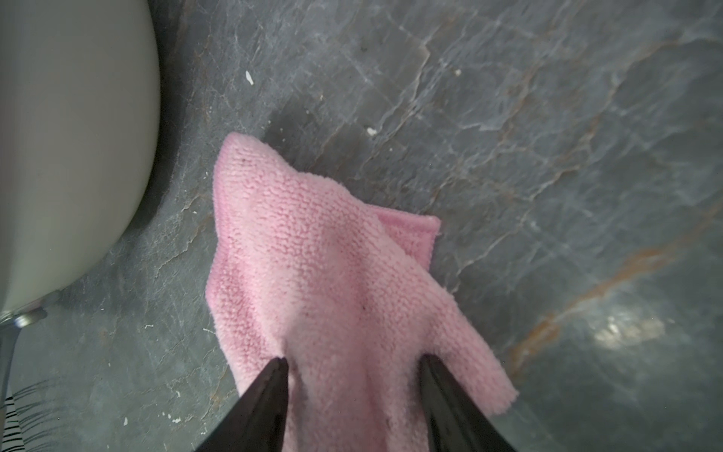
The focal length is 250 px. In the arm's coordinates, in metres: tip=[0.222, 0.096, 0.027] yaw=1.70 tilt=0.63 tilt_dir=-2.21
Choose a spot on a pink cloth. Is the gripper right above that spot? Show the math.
Pink cloth: at (313, 254)
Where the gripper would land: (356, 369)
Error right in the picture ≈ -0.016 m
Error up in the picture ≈ 0.039 m
Picture right, in the arm's axes = (cos(yaw), sin(yaw)) = (cos(1.70), sin(1.70)) = (-0.129, 0.992)
Picture up, in the arm's axes = (-sin(yaw), cos(yaw)) = (-0.992, -0.129)
Move = error right × picture right + error up × picture up = -0.016 × (-0.129, 0.992) + 0.039 × (-0.992, -0.129) = (-0.037, -0.021) m
New position = tip + move = (0.222, 0.096) + (-0.037, -0.021) = (0.185, 0.075) m
Distance to move = √((-0.037)² + (-0.021)²) = 0.043 m
Lined up (within 0.02 m)? 0.043 ≥ 0.02, so no
